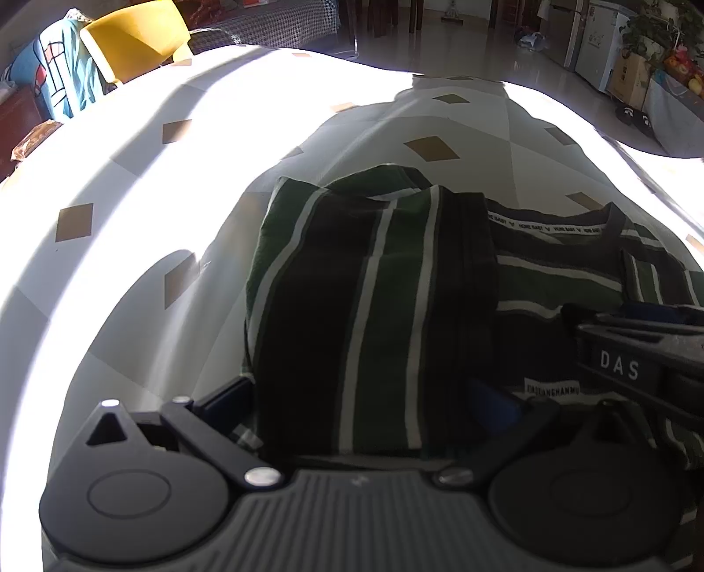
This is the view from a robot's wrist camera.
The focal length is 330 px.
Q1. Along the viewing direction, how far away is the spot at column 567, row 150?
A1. 33.9 cm

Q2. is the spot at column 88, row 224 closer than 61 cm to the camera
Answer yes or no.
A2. yes

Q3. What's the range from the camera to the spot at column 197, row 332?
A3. 19.2 cm

